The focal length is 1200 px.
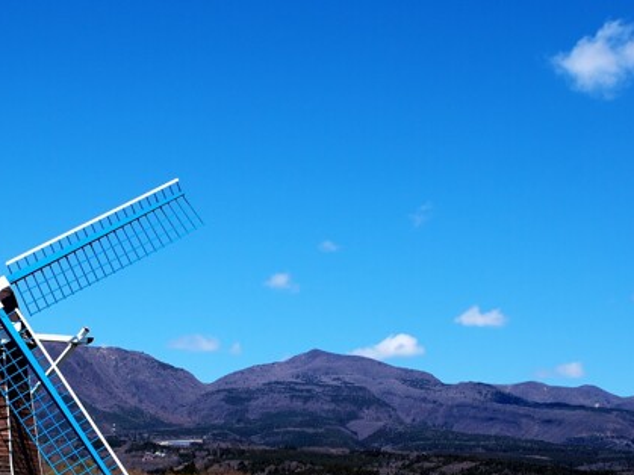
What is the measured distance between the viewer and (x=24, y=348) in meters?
38.1

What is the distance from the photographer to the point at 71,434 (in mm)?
38645

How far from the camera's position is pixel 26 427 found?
3910 centimetres

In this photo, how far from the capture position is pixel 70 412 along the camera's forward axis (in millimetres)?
38204

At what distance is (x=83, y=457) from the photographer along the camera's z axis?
126ft

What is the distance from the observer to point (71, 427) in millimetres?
38509

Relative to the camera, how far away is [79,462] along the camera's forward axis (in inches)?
1526
